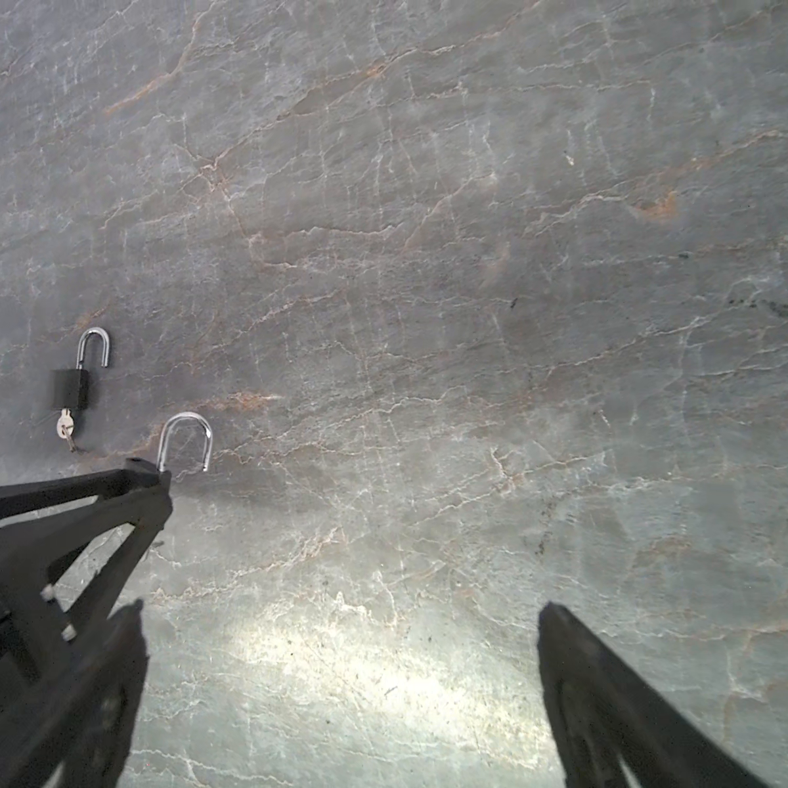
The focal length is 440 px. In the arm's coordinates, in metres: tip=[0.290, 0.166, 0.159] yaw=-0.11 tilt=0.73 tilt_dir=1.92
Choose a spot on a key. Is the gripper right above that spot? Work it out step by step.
Key: at (64, 419)
Spot straight below the gripper: (442, 532)
Gap right in the picture ≈ -0.274 m
Gap up in the picture ≈ 0.065 m
Picture right, in the arm's axes = (cos(yaw), sin(yaw)) = (cos(-0.11), sin(-0.11)) = (0.994, -0.110)
Picture up, in the arm's axes = (-sin(yaw), cos(yaw)) = (0.110, 0.994)
Move = gap right · picture right + gap up · picture up = -0.274 · (0.994, -0.110) + 0.065 · (0.110, 0.994) = (-0.265, 0.095) m
New position = tip + move = (0.290, 0.166) + (-0.265, 0.095) = (0.025, 0.261) m
Distance to move = √((-0.265)² + 0.095²) = 0.282 m
Lined up (within 0.02 m)? 0.282 ≥ 0.02, so no
